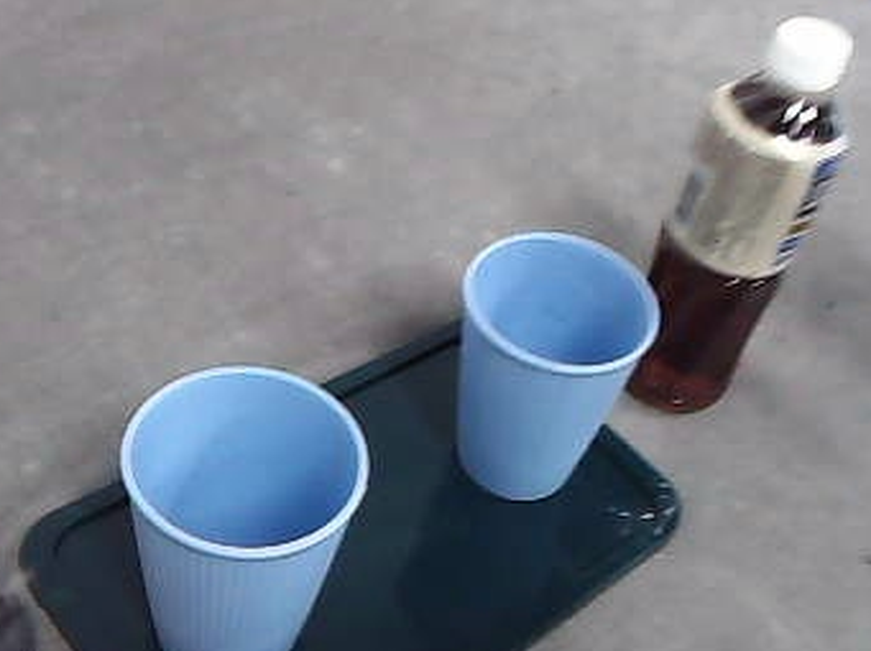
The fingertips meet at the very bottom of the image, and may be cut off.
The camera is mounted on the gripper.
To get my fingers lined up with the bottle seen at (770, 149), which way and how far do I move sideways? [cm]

right by 12.1

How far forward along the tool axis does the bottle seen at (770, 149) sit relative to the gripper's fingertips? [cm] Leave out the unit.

36.5

